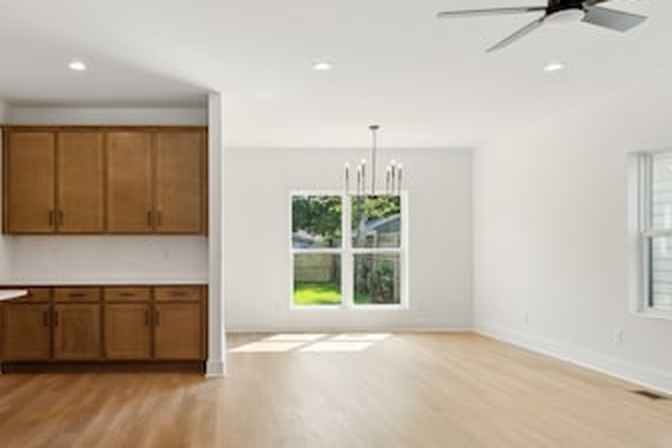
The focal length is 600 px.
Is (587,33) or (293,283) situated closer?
(587,33)

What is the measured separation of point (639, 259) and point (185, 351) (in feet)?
13.7

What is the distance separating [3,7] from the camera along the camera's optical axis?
135 inches

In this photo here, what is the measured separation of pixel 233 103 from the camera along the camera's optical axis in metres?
5.96

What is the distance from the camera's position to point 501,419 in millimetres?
4243

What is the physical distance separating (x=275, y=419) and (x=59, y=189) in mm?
3242

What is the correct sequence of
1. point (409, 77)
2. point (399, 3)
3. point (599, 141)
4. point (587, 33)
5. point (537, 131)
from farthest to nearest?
point (537, 131), point (599, 141), point (409, 77), point (587, 33), point (399, 3)

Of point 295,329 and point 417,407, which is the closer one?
point 417,407

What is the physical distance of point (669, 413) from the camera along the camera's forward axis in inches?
179

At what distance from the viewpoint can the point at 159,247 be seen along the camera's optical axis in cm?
604

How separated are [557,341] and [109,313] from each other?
474 centimetres

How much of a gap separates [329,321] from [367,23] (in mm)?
5380

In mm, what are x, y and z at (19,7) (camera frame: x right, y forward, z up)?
(-1931, 3445, 1319)

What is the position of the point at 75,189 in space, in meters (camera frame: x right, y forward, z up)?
(-2.58, 5.59, 0.35)

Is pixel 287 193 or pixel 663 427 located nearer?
pixel 663 427

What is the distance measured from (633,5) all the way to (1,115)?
17.4 ft

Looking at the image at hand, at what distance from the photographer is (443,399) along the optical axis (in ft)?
15.6

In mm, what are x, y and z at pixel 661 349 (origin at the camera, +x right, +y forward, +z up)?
(2587, 5332, -1040)

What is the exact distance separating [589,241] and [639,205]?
2.19ft

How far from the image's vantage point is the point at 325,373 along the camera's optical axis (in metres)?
5.66

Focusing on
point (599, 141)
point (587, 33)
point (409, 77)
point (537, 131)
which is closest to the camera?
point (587, 33)

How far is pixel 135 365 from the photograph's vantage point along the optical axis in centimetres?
557

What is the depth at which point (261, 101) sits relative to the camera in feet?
19.4
